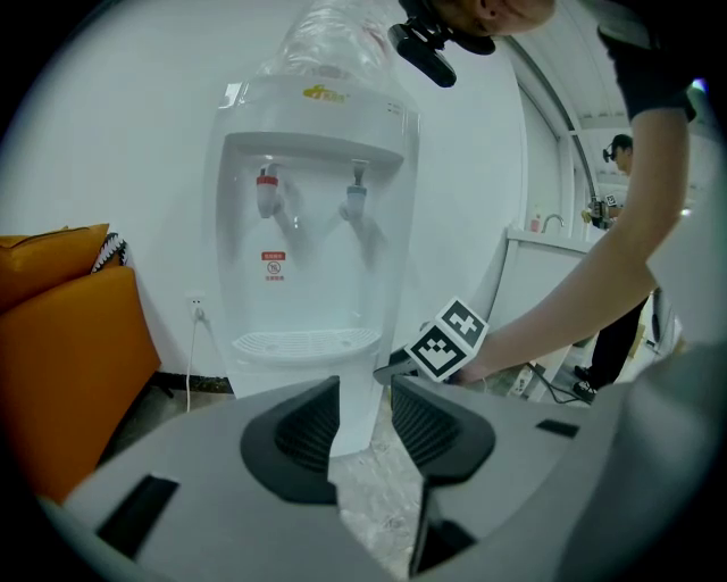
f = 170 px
What's the depth of point (351, 156) in this frame (centimeters)? -> 20.4
Check which of point (374, 346) and point (484, 279) is farther from the camera. -> point (484, 279)
What's the as-the-crow-flies distance from point (484, 279) to point (340, 218) (centimeters)? -> 83.5
Please verify whether the lens is less than 10 cm from point (340, 218). Return a boolean. -> false
